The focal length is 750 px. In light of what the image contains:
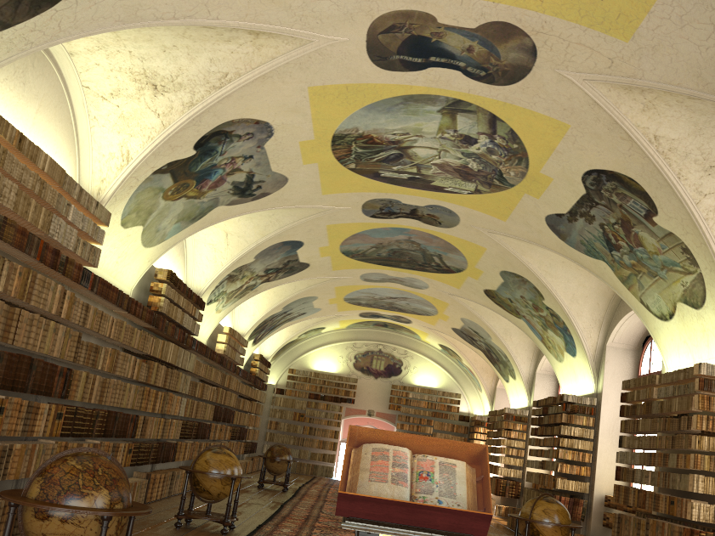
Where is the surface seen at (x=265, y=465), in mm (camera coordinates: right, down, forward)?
(-2873, 6178, 23517)

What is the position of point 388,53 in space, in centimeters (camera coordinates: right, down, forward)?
(47, -315, 1118)

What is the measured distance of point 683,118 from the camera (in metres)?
10.7

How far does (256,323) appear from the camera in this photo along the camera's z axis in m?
27.7

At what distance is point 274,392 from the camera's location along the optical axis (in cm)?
3613

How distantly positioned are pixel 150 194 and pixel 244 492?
10898mm

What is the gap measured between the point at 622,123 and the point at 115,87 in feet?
25.0

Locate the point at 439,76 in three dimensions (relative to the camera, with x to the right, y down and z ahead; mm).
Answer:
(1277, -2955, 11714)

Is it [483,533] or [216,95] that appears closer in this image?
[483,533]

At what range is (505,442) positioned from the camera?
26.7 meters

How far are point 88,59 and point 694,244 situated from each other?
9.89m

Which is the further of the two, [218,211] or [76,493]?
[218,211]

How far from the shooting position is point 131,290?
15.5 meters

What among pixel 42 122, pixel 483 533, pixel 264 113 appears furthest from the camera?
pixel 264 113

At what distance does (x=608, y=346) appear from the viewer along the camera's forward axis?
19.6 m

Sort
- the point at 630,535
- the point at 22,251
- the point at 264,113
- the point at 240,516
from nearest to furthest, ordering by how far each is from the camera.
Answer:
1. the point at 22,251
2. the point at 264,113
3. the point at 630,535
4. the point at 240,516

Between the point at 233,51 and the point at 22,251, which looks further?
the point at 233,51

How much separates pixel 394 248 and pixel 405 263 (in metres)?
1.72

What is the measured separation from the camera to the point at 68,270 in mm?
10921

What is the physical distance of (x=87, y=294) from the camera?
12.3 metres

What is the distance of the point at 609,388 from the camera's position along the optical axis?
19.4 meters

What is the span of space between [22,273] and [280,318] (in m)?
20.4

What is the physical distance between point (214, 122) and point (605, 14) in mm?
6296
